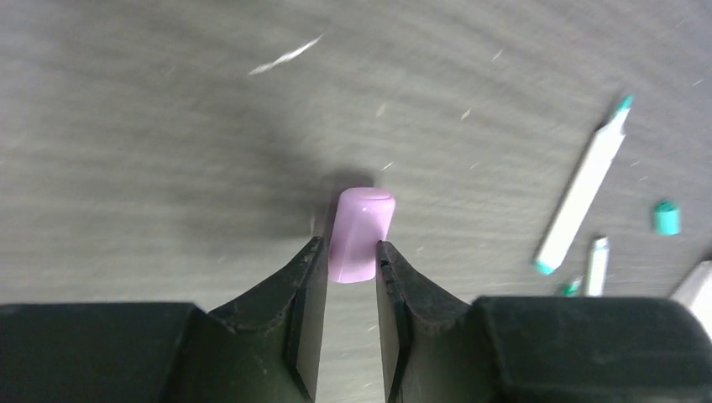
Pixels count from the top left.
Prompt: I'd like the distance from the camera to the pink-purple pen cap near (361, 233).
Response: 5.7 inches

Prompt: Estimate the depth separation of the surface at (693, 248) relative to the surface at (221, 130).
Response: 8.5 inches

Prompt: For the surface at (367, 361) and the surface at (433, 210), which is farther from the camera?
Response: The surface at (367, 361)

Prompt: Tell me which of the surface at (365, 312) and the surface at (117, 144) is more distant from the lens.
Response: The surface at (365, 312)

